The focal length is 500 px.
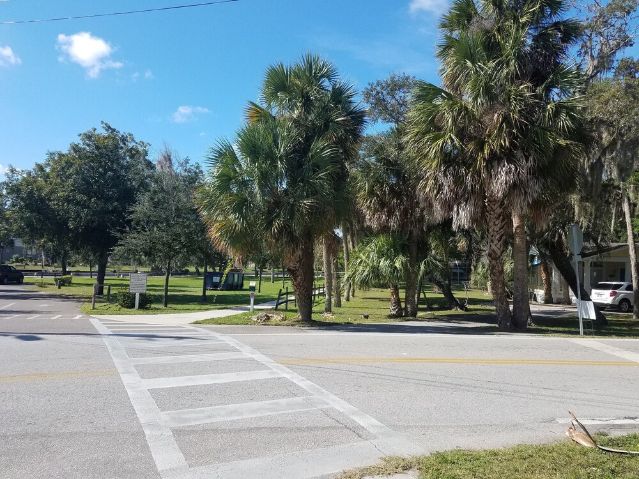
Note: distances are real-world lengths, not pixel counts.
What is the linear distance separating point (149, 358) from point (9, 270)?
41294 mm

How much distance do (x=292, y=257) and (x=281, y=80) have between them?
5.82 m

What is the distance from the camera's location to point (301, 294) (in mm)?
16922

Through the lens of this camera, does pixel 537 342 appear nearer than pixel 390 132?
Yes

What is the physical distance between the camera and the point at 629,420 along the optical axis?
6.29 meters

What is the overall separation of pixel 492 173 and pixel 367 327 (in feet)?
20.4

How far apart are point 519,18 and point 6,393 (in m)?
15.6

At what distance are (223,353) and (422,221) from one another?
11.5m

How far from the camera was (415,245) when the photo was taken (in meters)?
20.0

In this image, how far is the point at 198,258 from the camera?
24797 mm

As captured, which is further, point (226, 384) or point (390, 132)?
point (390, 132)

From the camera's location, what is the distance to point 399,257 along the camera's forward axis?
1933 cm

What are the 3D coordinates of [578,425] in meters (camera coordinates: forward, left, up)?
(5.93, -3.06, -2.19)

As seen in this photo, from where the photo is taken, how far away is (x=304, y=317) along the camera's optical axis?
16844mm

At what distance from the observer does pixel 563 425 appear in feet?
20.0

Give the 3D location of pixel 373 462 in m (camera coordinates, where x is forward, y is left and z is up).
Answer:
(4.80, -0.52, -2.13)

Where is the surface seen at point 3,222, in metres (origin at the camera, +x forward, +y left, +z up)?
(40.44, 25.45, 1.36)

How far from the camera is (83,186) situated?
95.5 ft

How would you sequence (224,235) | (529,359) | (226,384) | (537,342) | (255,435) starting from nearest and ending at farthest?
(255,435), (226,384), (529,359), (537,342), (224,235)

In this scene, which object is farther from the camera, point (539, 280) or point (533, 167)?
point (539, 280)

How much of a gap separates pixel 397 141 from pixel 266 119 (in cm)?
535

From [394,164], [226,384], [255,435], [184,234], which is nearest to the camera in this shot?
[255,435]

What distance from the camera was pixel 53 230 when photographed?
30.1 m
